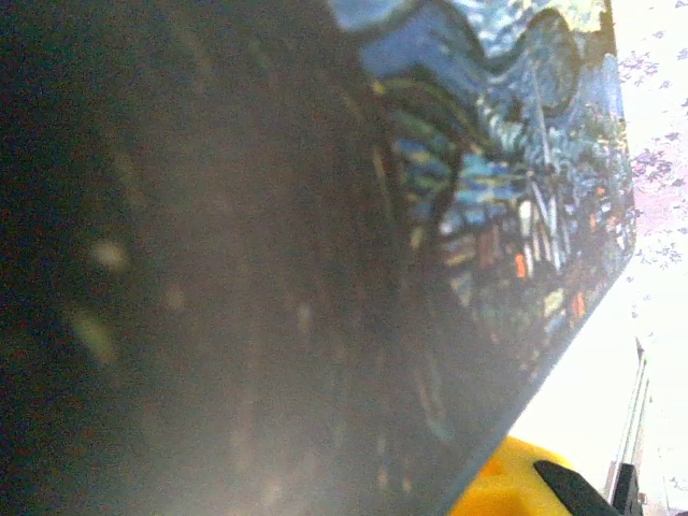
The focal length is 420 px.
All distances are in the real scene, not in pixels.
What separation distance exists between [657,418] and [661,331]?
0.453 ft

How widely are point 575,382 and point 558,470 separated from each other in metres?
0.304

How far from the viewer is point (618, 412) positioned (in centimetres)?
42.9

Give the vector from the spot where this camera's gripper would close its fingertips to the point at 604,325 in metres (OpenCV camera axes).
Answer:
(0.249, 0.030, 0.316)

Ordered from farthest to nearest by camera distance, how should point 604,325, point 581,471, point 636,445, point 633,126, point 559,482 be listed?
point 633,126 → point 636,445 → point 604,325 → point 581,471 → point 559,482

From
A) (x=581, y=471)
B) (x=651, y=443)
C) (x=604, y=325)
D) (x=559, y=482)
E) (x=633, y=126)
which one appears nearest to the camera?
(x=559, y=482)

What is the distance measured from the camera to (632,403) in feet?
1.602

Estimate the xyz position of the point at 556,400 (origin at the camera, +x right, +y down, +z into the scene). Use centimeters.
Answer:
(14.0, 9.6, 28.2)

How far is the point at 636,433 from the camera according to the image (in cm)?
48.8

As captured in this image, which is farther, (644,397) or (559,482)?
(644,397)

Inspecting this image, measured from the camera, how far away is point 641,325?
1.888 ft

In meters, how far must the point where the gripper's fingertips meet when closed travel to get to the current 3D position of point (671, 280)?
0.610

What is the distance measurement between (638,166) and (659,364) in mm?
276

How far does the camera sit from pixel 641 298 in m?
0.566

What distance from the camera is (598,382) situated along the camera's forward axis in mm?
373

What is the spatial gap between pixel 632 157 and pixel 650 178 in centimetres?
3.5

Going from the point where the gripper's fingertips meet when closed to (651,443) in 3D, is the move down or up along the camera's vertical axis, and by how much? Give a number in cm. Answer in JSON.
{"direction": "down", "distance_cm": 21.7}

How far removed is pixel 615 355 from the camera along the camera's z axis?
43.7 centimetres

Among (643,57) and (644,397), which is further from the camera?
(644,397)

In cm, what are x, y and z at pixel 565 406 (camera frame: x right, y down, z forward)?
(15.4, 10.6, 29.8)

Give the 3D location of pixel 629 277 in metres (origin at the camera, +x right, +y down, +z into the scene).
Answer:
(0.381, 0.026, 0.568)

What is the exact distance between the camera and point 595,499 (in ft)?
0.178

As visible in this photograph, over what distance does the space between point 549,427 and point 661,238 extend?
1.314ft

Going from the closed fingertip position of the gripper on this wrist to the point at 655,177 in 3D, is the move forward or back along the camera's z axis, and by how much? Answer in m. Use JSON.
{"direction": "forward", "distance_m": 0.426}

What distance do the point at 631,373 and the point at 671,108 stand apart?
317 millimetres

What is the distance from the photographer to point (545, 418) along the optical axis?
263mm

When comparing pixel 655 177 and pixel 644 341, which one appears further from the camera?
pixel 644 341
